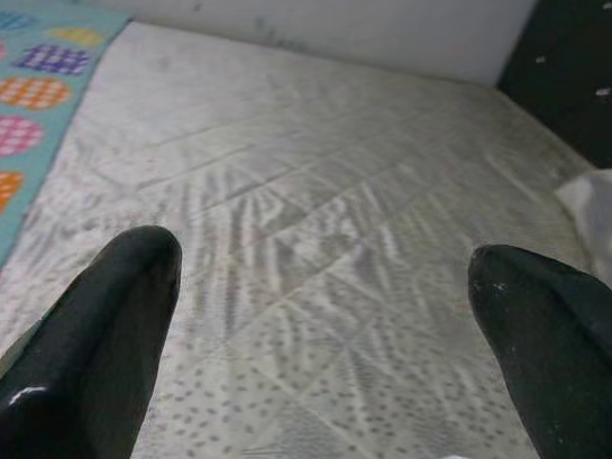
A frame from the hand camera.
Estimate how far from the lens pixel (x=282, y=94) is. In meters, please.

About 1.09 m

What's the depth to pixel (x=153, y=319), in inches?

About 3 in

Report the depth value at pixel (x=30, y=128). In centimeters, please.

About 73 cm

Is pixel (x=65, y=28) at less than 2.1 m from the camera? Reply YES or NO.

YES

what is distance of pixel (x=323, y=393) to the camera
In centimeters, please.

About 47 cm

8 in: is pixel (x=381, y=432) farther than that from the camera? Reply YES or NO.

YES

